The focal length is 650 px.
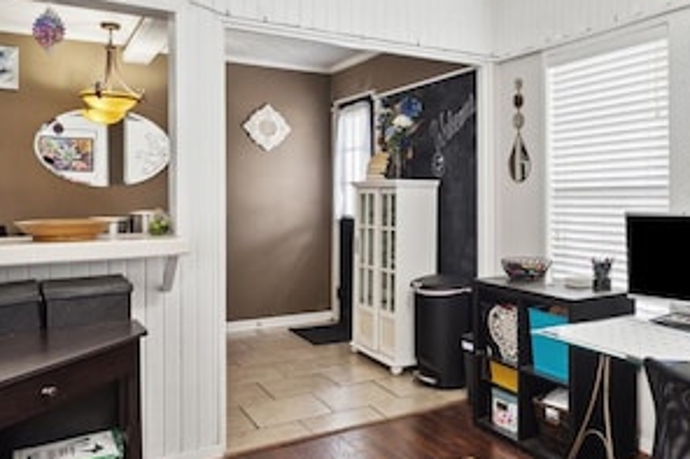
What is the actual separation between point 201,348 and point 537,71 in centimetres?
247

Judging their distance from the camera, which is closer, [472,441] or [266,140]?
[472,441]

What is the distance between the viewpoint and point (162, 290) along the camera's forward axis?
349 centimetres

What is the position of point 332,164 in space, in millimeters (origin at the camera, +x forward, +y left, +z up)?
(7055, 69, 696)

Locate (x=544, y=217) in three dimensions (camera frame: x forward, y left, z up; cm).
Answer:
(381, -123, 7)

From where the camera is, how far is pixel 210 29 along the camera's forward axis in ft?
11.6

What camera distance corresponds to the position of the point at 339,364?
526 cm

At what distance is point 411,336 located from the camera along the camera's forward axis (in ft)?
16.0

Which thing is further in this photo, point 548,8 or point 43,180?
point 43,180

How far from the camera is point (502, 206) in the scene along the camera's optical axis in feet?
13.9

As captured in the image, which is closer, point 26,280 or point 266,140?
point 26,280

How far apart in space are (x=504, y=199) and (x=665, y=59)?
1.54 m

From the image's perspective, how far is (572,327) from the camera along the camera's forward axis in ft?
8.73

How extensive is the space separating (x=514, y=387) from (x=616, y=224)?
104 centimetres

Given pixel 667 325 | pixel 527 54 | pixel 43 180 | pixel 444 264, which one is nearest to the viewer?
pixel 667 325

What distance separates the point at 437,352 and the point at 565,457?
1.51 m

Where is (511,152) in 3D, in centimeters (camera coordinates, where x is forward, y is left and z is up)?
(408, -110, 50)

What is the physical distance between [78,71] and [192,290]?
123 inches

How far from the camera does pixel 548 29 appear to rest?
3.67 m

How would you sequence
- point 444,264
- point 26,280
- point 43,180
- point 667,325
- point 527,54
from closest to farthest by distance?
point 667,325 → point 26,280 → point 527,54 → point 444,264 → point 43,180

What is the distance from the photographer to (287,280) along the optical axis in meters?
6.94

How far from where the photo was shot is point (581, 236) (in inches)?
138

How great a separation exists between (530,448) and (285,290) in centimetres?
399
